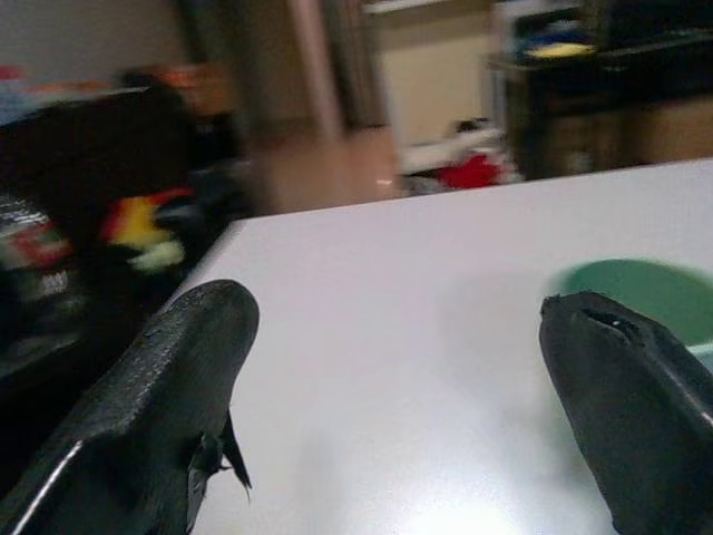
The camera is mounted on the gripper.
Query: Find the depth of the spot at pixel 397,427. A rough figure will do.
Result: 288 mm
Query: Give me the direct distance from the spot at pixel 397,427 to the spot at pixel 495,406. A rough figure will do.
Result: 63 mm
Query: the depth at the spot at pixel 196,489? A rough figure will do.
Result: 71 mm
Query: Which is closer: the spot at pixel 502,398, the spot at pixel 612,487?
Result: The spot at pixel 612,487
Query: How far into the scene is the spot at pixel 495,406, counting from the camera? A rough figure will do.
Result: 287 mm
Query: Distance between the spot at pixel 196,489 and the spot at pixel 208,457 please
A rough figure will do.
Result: 5 mm
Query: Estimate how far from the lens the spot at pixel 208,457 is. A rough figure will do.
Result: 73 mm
